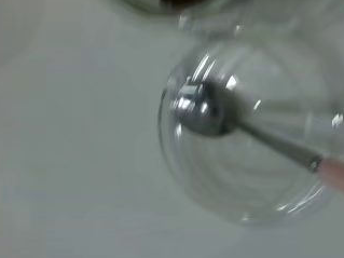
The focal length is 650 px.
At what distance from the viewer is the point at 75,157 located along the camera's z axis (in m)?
0.360

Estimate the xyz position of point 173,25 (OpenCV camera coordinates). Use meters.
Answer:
(0.001, -0.048, 0.311)

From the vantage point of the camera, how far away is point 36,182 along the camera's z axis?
38.4 cm

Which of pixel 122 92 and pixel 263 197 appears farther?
pixel 122 92

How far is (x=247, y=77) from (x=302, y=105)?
29 millimetres

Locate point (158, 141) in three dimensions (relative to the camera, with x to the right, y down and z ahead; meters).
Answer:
(-0.007, 0.006, 0.323)

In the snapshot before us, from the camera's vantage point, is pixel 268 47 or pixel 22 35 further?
pixel 22 35

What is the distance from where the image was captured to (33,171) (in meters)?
0.383

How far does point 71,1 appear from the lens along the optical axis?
1.156 feet

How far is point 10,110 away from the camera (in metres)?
0.392

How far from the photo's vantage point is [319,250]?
27.3 centimetres

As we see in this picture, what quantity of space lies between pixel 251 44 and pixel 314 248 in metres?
0.091

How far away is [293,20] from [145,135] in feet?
0.316

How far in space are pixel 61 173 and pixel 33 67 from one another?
6.2cm

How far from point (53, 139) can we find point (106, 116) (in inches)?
1.75

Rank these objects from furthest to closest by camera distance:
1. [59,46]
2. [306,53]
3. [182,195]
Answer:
[59,46]
[182,195]
[306,53]

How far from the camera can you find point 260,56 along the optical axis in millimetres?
284

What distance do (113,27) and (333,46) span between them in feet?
0.389

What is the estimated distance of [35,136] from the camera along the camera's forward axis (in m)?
0.380

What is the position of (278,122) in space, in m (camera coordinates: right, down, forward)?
(0.046, -0.003, 0.281)

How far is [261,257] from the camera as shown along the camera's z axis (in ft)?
0.956

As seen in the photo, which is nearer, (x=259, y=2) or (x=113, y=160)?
(x=259, y=2)

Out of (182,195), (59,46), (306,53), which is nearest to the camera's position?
(306,53)
